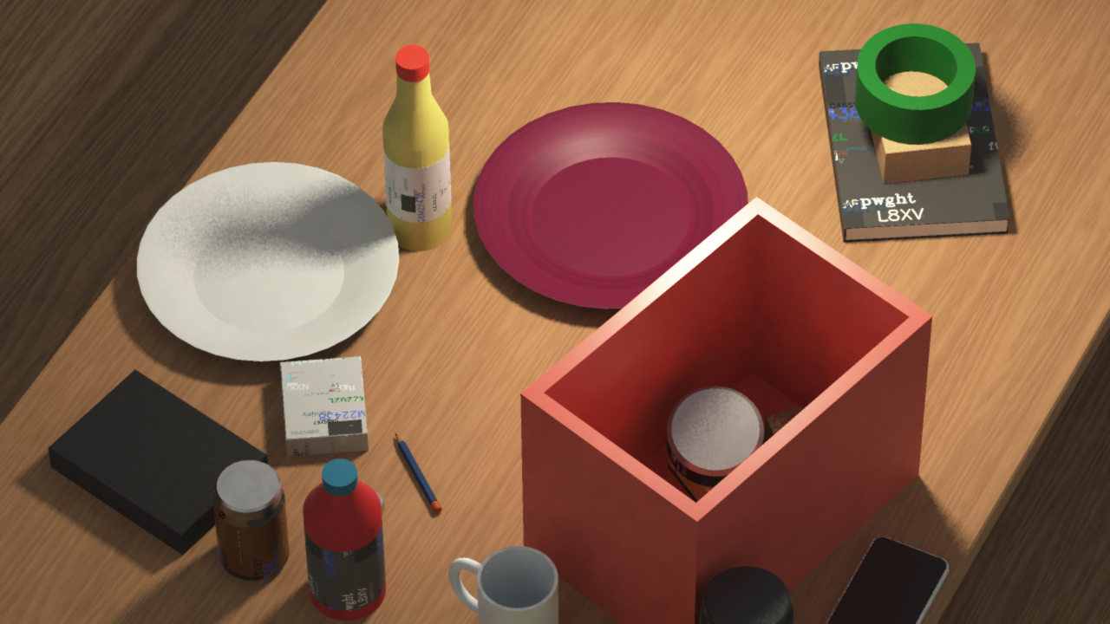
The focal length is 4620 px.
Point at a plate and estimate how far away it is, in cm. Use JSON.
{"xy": [603, 200], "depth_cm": 431.8}
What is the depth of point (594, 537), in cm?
395.0
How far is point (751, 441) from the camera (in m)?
4.030
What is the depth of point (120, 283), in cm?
426.2
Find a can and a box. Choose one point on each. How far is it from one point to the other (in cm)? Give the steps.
Can: at (713, 433), depth: about 403.4 cm
Box: at (323, 406), depth: about 413.4 cm
Gap in the image plane: about 34.5 cm
Depth gap = 413.4 - 403.4 = 10.0 cm
Distance = sqrt(gap in the image plane^2 + depth gap^2) = sqrt(34.5^2 + 10.0^2) = 35.9 cm
